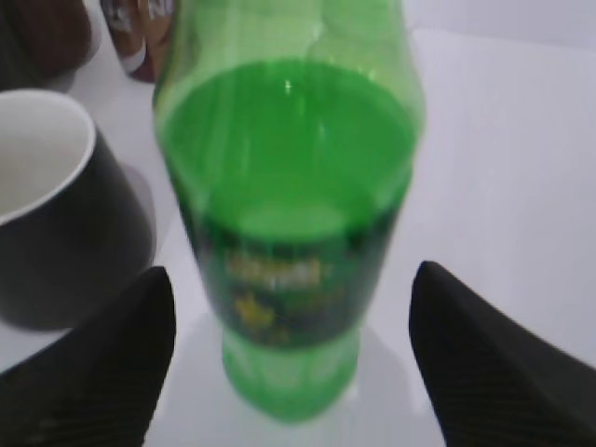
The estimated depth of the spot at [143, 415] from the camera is 0.101 metres.
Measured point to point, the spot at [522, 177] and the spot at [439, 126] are 0.060 metres apart.
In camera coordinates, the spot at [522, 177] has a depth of 0.272 metres.
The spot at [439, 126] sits 0.297 metres from the camera.
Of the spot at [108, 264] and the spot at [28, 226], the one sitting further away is the spot at [108, 264].
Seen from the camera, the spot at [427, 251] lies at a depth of 0.241 metres.
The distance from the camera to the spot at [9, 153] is 0.221 metres.
